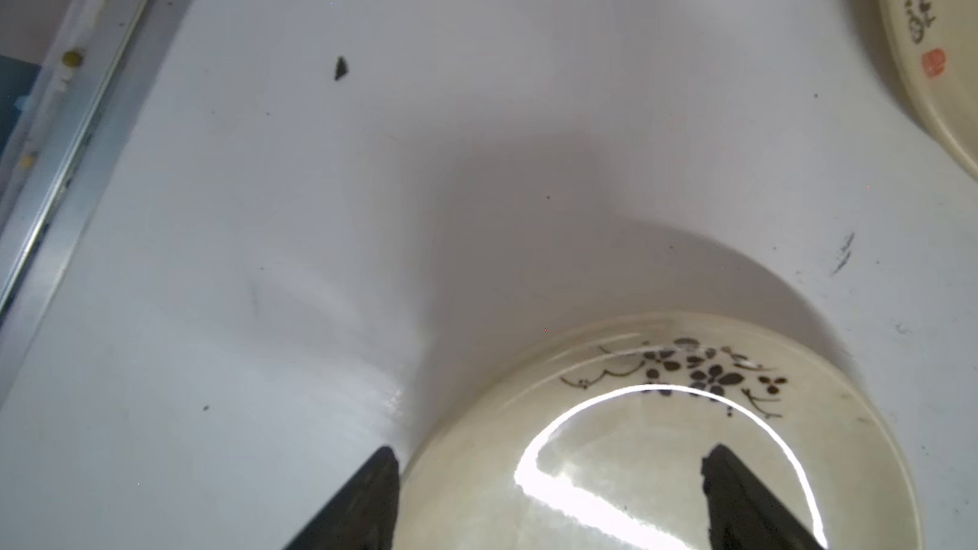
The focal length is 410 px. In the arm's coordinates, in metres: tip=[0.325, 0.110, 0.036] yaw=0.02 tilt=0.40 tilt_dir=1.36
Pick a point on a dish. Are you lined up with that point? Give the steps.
Dish: at (554, 505)
Spot straight below the gripper: (543, 416)
Error right in the picture ~ 0.003 m
Error up in the picture ~ -0.028 m
Picture right, in the arm's axes = (cos(yaw), sin(yaw)) = (cos(0.02), sin(0.02)) = (1.000, 0.020)
Picture up, in the arm's axes = (-sin(yaw), cos(yaw)) = (-0.020, 1.000)
Move = error right * picture right + error up * picture up = 0.003 * (1.000, 0.020) + (-0.028) * (-0.020, 1.000) = (0.004, -0.028) m
Target = tip + move = (0.325, 0.110) + (0.004, -0.028) = (0.329, 0.082) m
Distance to move = sqrt(0.004**2 + (-0.028)**2) = 0.028 m
Lined up (within 0.02 m)? 0.028 >= 0.02, so no
